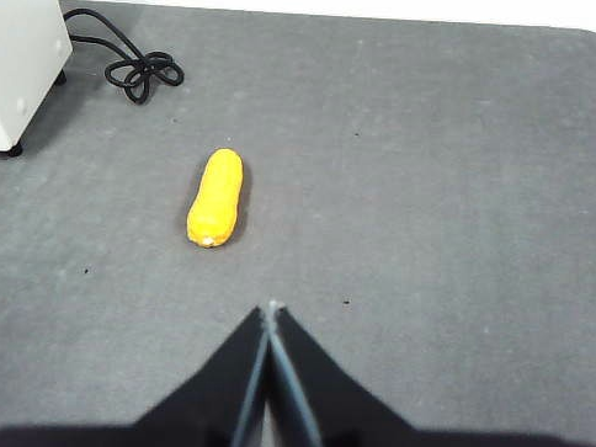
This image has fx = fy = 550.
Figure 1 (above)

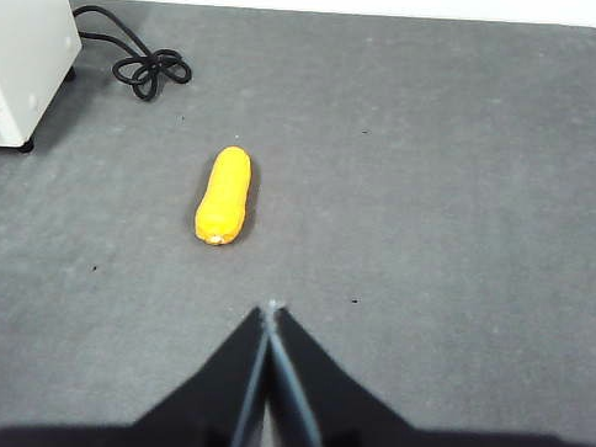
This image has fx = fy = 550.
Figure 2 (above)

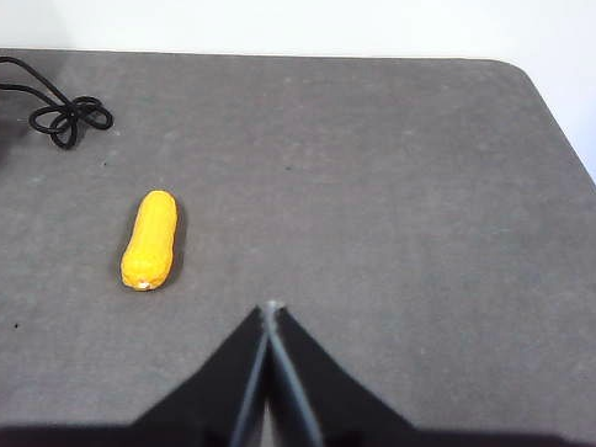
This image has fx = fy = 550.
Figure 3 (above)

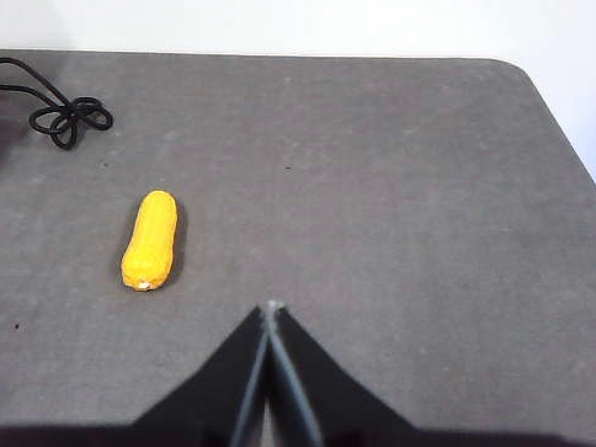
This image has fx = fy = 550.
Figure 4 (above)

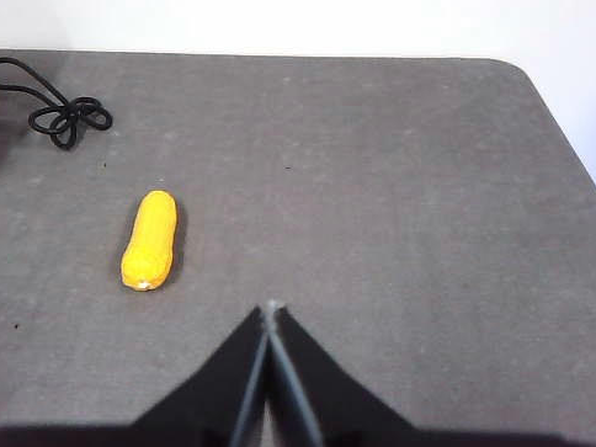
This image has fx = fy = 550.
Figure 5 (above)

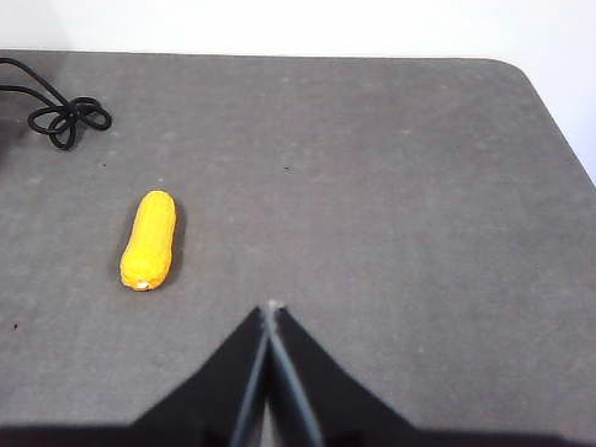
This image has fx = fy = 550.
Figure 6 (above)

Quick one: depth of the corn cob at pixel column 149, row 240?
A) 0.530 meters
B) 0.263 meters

A

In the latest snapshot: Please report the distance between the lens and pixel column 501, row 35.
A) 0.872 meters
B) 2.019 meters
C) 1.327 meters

A

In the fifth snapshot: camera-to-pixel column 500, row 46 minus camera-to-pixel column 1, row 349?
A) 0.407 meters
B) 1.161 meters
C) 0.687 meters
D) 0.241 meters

A

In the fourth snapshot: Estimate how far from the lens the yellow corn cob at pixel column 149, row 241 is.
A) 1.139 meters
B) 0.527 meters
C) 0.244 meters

B

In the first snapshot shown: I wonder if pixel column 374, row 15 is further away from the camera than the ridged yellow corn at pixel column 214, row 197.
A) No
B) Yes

B

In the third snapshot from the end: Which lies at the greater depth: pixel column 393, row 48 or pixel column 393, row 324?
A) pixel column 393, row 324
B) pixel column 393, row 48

B

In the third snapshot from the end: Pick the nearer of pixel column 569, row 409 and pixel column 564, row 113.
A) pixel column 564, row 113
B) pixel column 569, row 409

B

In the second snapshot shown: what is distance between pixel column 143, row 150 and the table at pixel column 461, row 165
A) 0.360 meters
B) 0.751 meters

A

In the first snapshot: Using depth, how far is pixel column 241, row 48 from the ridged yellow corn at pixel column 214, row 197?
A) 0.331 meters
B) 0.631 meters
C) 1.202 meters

A

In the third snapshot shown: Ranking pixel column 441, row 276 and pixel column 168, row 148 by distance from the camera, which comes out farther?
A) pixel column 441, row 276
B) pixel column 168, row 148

B

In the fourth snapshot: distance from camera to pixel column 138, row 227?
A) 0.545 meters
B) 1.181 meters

A

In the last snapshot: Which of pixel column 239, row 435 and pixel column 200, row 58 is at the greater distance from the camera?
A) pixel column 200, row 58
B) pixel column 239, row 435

A

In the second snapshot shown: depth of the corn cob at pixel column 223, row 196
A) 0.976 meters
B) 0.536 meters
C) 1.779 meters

B

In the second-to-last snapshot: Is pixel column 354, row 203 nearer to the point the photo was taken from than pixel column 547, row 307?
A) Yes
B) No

B

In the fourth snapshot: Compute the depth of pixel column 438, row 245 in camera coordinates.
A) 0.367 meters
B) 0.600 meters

B

